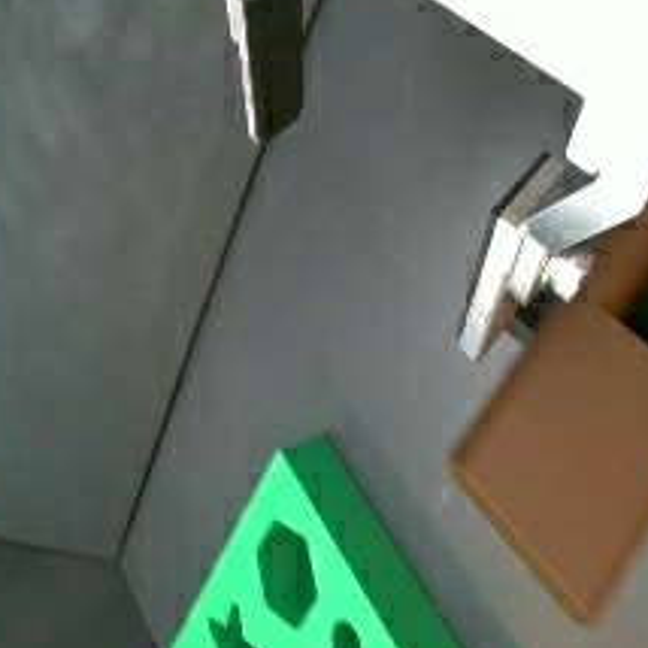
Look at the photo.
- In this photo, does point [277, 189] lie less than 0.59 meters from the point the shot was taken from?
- yes
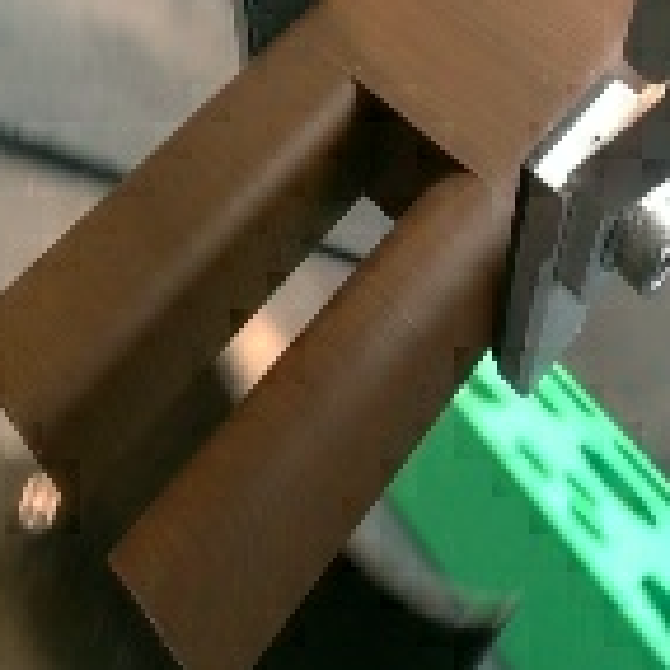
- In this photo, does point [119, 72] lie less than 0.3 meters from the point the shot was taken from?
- no
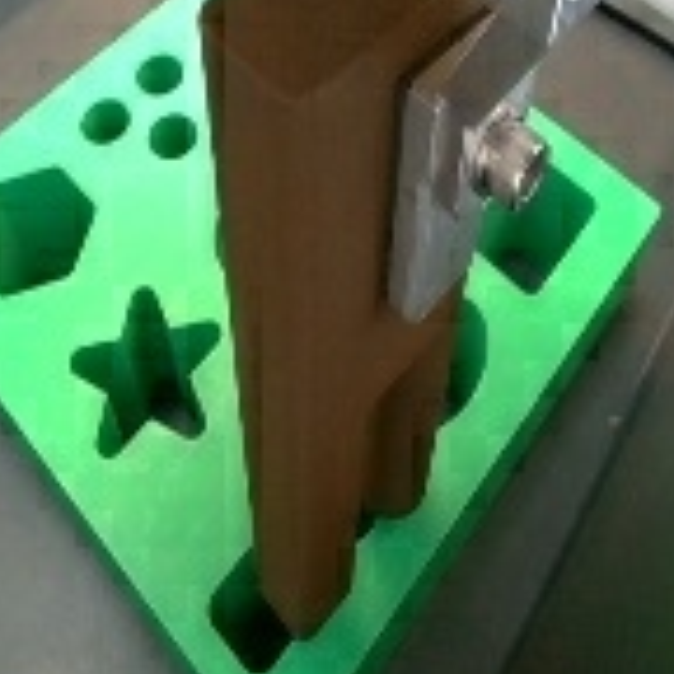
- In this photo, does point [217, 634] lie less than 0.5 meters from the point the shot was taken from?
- yes
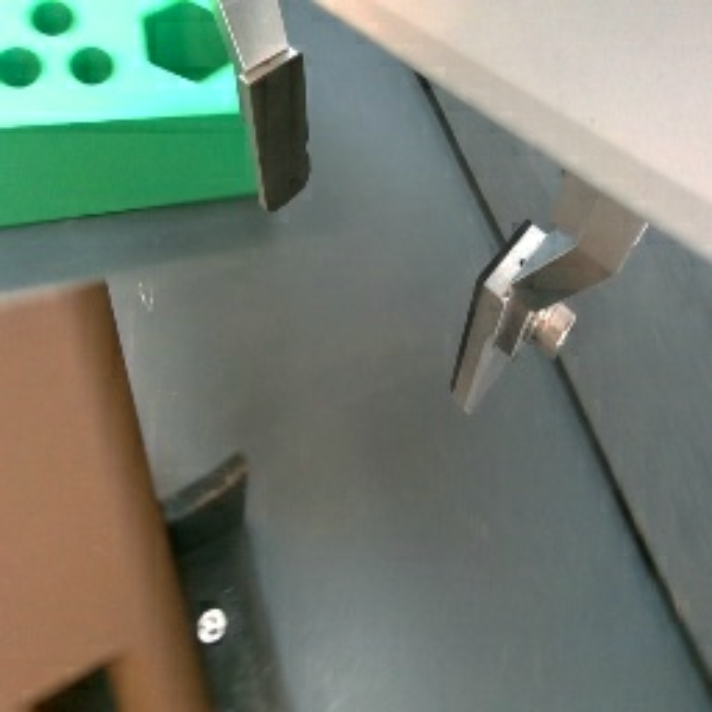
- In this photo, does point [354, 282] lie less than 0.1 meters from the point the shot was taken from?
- no
